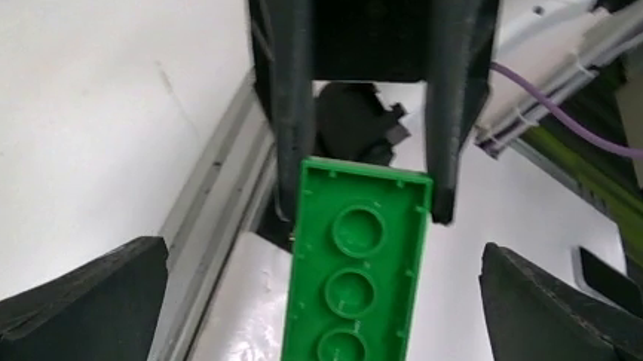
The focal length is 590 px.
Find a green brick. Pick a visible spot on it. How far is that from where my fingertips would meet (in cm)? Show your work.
Where the fingertips would meet: pixel (319, 255), depth ≈ 14.9 cm
Green brick: pixel (364, 214), depth ≈ 14.1 cm
Forward = object depth − fingertip depth = 14.1 − 14.9 = -0.8 cm
Right of the fingertips ≈ 1.1 cm
Down from the fingertips ≈ -1.1 cm
Distance = √(forward² + right² + down²) = √((-0.8)² + 1.1² + (-1.1)²) = 1.7 cm
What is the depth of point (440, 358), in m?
0.61
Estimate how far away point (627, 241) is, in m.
2.96
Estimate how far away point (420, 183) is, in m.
0.14
